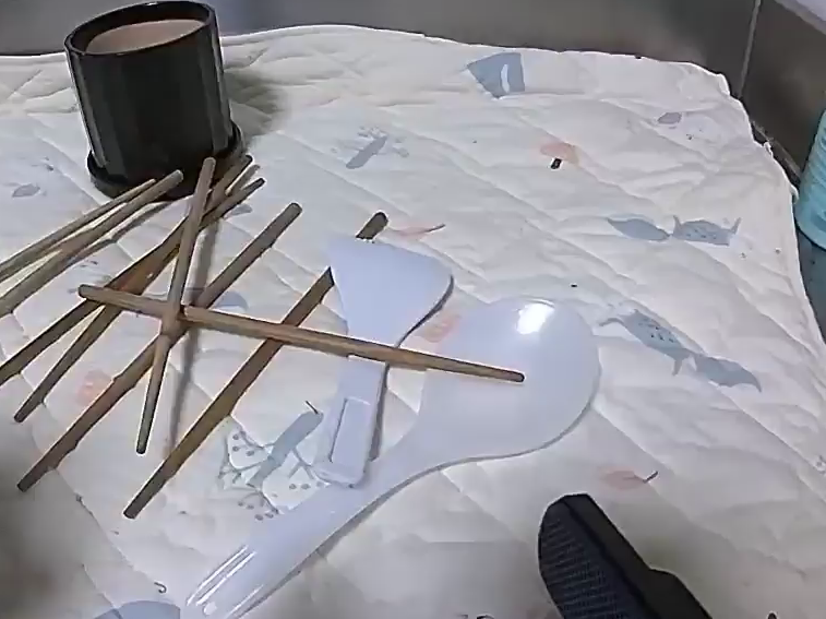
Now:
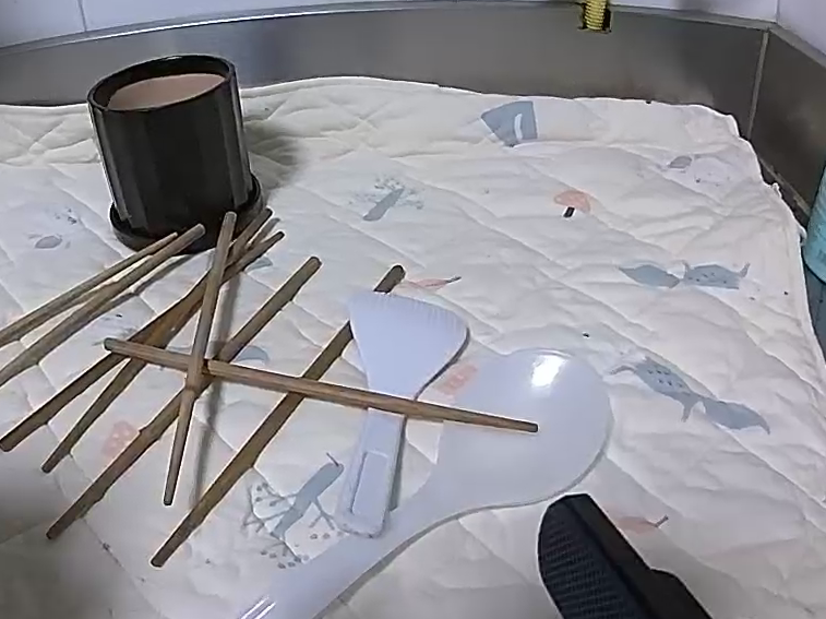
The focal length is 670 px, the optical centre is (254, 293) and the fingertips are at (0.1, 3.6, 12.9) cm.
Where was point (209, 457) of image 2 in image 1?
[185, 405]
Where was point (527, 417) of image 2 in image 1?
[513, 367]
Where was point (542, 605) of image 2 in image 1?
[531, 568]
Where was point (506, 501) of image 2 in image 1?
[492, 453]
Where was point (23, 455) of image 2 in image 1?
out of view
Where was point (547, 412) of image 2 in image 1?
[533, 361]
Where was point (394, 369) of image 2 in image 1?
[376, 317]
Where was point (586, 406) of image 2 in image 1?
[574, 357]
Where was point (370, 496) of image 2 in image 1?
[350, 445]
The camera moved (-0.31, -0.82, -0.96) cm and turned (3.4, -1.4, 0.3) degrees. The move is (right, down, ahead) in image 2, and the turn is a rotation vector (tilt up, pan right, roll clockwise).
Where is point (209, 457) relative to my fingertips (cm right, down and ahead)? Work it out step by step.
Match in image 1: (185, 405)
Lens distortion: too large to triangulate
Estimated depth ≈ 32.0 cm
Right of the camera ≈ -2.2 cm
Down from the camera ≈ 8.0 cm
Offset = (right, down, depth) - fingertips = (-2.2, 8.0, 32.0) - (0.1, 3.6, 12.9) = (-2.3, 4.4, 19.1) cm
Between the fingers? no
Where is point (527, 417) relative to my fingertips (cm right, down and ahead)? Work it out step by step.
Match in image 1: (513, 367)
Lens distortion: too large to triangulate
Estimated depth ≈ 29.3 cm
Right of the camera ≈ 12.8 cm
Down from the camera ≈ 5.9 cm
Offset = (right, down, depth) - fingertips = (12.8, 5.9, 29.3) - (0.1, 3.6, 12.9) = (12.7, 2.3, 16.4) cm
Between the fingers? no
